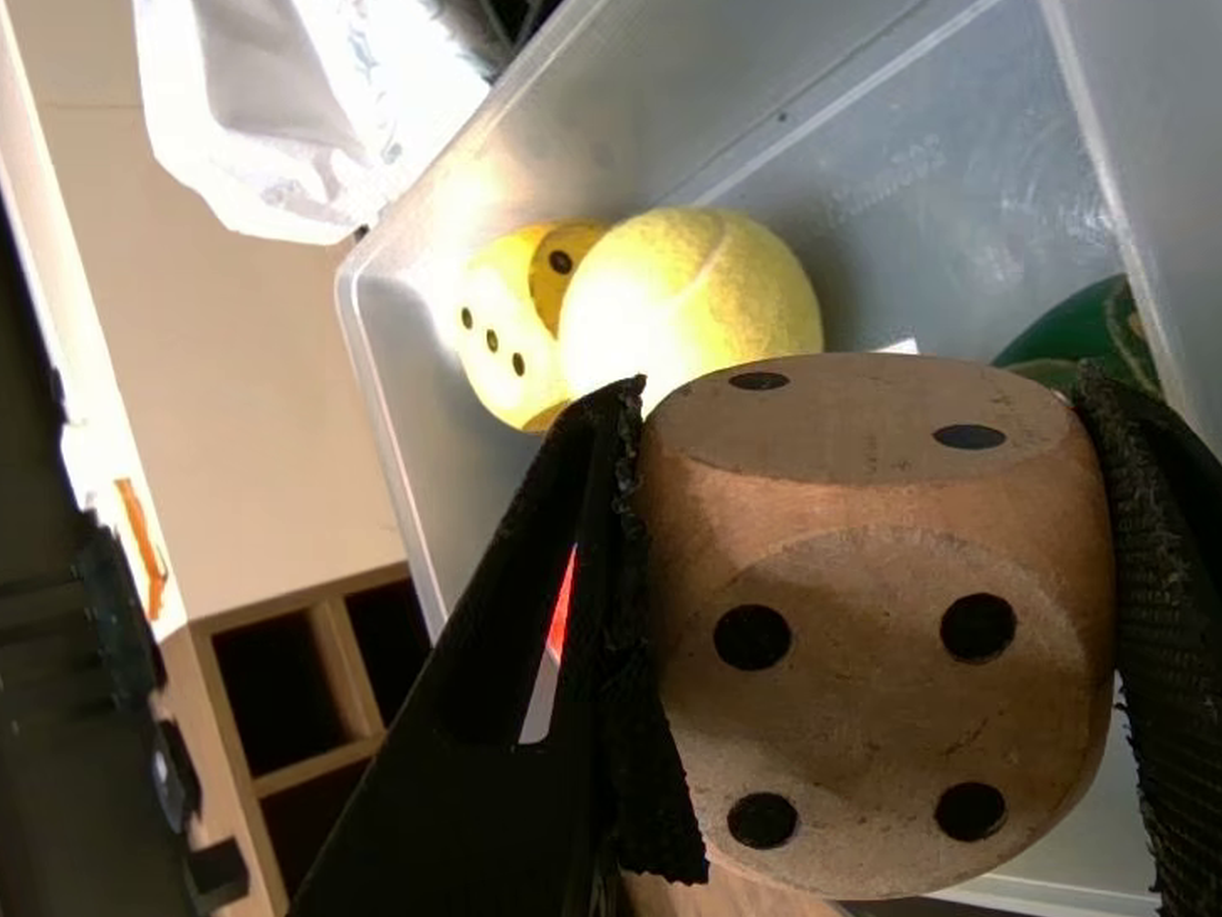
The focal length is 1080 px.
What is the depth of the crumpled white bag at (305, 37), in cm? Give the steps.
Physical size ≈ 10.1 cm
Endpoints: (137, 52), (477, 23)
Size in pixels = sqrt((477 - 137)^2 + (52 - 23)^2) = 341 px
Distance = focal length * physical size / size in pixels = 1080 * 10.1 / 341 = 32.0 cm
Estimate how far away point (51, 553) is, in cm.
118.7
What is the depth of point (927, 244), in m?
0.250
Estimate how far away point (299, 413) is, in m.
1.165
